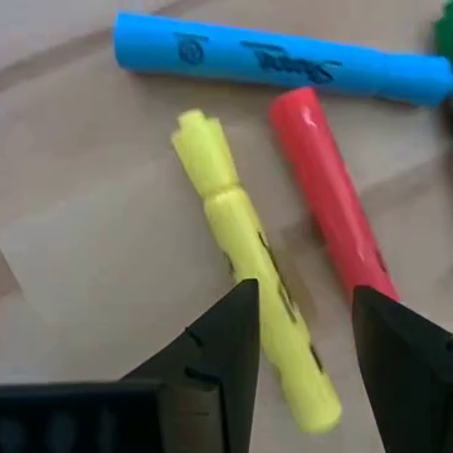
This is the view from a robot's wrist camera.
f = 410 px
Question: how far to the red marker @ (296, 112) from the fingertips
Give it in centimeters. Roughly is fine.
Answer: Roughly 7 centimeters.

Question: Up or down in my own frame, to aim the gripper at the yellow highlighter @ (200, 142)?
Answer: It's up in the gripper's frame.

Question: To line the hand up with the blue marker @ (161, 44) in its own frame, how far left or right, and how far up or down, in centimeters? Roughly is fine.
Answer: You'd move 5 centimeters to the left and 7 centimeters up.

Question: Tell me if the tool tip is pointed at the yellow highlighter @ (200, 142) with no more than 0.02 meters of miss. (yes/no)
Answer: no

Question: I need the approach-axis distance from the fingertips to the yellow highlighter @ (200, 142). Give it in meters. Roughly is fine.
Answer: About 0.04 meters.

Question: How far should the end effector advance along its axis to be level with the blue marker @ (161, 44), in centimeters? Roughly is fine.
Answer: Something like 5 centimeters.

